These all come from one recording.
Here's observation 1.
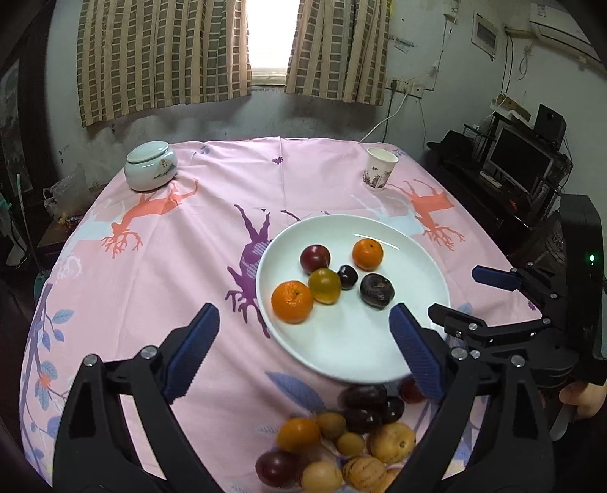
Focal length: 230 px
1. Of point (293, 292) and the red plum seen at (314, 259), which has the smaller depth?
point (293, 292)
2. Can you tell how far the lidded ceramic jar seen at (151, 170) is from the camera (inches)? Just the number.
16.0
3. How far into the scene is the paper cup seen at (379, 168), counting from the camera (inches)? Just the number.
18.1
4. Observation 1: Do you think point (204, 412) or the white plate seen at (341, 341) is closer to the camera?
point (204, 412)
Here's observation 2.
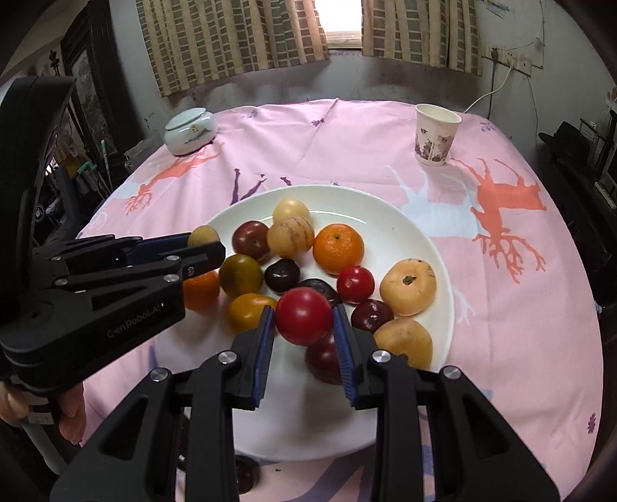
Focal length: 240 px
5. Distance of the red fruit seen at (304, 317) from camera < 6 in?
Yes.
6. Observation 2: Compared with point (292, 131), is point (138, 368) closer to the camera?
Yes.
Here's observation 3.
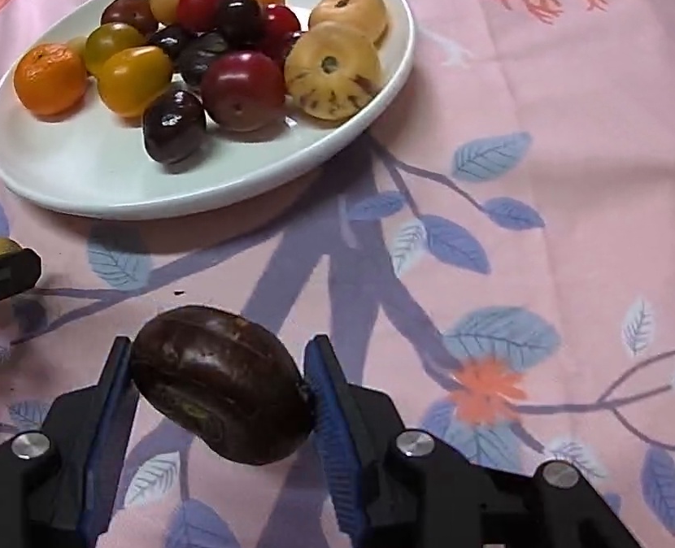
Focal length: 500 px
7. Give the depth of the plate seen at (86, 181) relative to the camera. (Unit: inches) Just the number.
9.0
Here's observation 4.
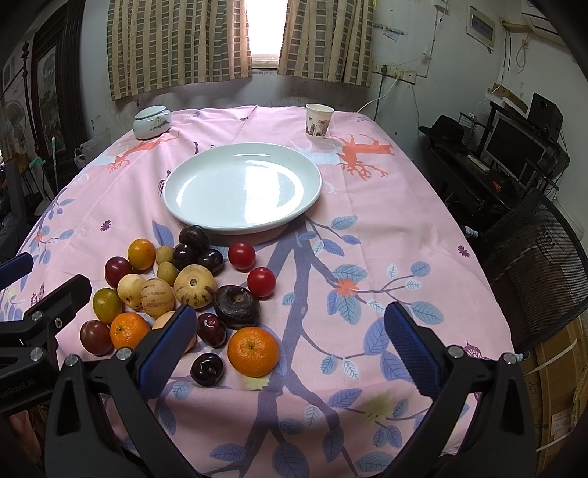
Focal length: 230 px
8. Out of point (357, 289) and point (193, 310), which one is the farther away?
point (357, 289)
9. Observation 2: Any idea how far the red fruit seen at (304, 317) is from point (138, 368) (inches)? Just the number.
8.0
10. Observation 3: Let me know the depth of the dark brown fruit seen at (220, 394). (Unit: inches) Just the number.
3.8
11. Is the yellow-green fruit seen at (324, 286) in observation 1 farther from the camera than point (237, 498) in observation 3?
Yes.
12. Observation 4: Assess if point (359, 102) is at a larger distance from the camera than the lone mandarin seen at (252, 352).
Yes.
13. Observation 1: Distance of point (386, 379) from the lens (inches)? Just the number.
7.3
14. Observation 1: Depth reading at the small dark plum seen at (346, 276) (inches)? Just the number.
11.4
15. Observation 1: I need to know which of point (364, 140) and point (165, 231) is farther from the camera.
point (364, 140)
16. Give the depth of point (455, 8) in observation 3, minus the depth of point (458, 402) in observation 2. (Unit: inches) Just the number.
9.4
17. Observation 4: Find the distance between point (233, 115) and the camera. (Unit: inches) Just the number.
25.5
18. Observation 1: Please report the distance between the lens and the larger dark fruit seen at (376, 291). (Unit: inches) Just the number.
10.7
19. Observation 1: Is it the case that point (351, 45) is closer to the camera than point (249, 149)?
No.
